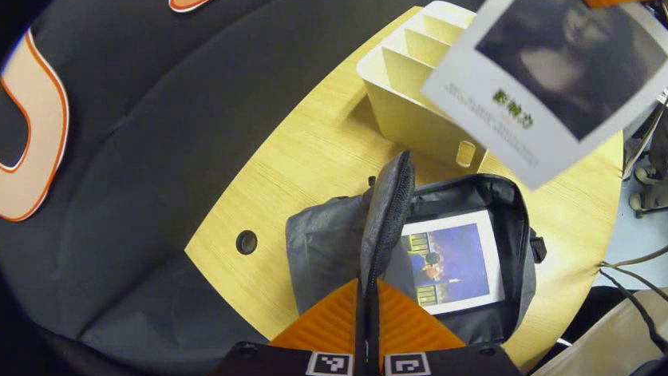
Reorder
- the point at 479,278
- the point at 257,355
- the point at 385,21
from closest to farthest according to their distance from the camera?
the point at 257,355 < the point at 479,278 < the point at 385,21

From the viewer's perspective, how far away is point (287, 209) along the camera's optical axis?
51.9cm

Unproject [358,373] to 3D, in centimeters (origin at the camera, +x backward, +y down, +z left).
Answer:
(-6.2, 6.8, -0.6)

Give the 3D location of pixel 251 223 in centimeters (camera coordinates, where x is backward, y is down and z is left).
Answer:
(-53.2, 8.7, 18.0)

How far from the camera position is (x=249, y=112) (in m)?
0.49

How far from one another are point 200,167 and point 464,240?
1.680 ft

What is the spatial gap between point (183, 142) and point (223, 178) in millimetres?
161

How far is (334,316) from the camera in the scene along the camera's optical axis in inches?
4.12

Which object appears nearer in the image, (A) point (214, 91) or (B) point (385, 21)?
(A) point (214, 91)

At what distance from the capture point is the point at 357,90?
57.6 centimetres

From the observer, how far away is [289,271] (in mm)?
467

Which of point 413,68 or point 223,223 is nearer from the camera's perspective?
point 413,68

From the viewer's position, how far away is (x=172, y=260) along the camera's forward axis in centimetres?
52.4

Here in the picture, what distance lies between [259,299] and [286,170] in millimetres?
320

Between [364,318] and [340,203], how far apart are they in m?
0.35

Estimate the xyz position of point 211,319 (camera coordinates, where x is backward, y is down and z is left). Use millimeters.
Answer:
(-548, 402, 340)

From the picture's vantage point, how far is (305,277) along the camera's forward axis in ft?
1.39

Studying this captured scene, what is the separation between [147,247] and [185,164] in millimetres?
230

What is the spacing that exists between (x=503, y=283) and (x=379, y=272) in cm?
31.3

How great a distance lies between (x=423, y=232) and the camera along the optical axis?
1.259 ft

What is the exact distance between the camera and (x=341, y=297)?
0.12 metres

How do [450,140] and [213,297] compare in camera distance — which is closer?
[450,140]

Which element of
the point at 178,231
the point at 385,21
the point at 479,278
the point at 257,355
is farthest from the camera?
the point at 385,21
